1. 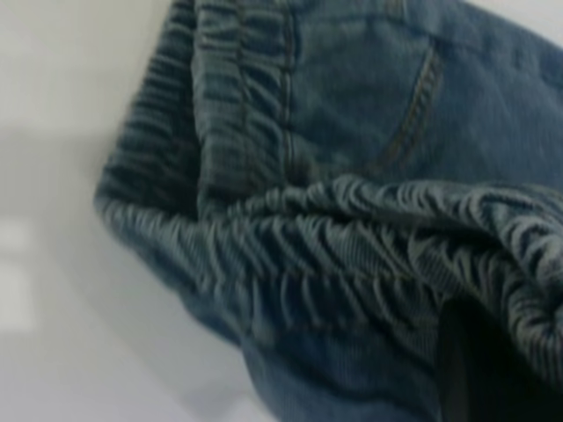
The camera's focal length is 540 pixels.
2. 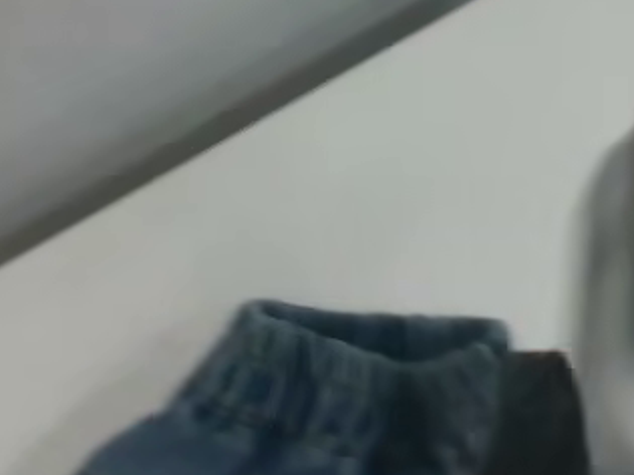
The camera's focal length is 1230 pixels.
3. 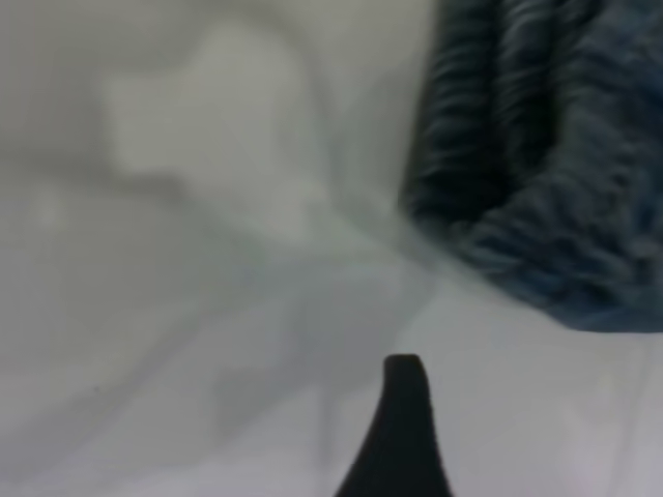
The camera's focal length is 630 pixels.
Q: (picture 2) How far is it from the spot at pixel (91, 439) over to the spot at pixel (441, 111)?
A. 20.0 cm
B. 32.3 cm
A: A
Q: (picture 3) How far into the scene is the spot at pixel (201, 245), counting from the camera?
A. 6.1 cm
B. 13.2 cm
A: B
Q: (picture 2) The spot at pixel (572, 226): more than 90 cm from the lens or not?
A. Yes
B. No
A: B
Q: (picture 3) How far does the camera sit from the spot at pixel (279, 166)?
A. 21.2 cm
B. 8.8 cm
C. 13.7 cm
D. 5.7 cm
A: C
